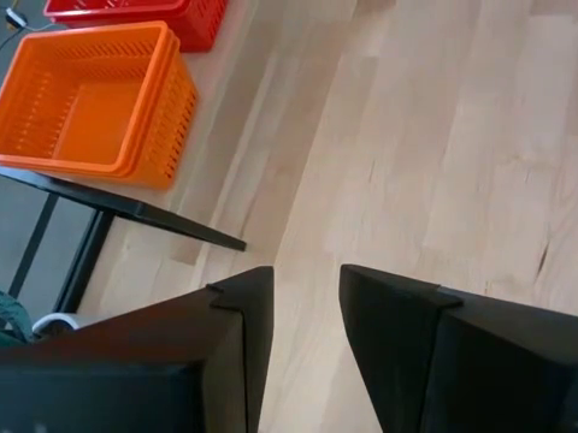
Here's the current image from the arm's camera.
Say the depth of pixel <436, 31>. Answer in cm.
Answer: roughly 45.5 centimetres
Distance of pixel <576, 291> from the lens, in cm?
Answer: roughly 35.3 centimetres
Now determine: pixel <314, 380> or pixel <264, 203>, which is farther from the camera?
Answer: pixel <264, 203>
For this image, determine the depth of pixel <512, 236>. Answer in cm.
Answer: roughly 37.8 centimetres
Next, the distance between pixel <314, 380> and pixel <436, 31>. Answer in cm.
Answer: roughly 40.6 centimetres
